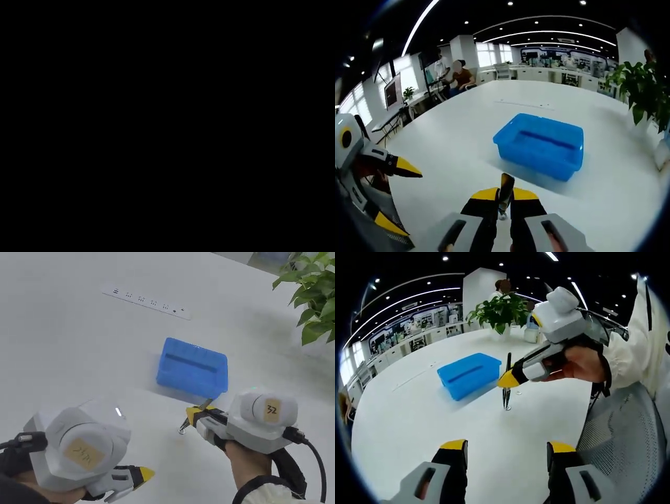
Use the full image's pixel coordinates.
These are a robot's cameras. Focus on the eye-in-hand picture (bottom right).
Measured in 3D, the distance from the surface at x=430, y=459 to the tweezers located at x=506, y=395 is 8.2 inches.
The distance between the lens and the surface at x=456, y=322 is 96.1 inches.
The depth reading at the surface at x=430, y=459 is 5.4 inches.
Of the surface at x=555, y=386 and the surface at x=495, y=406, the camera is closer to the surface at x=495, y=406.
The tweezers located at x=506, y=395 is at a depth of 9.0 inches.
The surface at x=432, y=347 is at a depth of 26.1 inches.
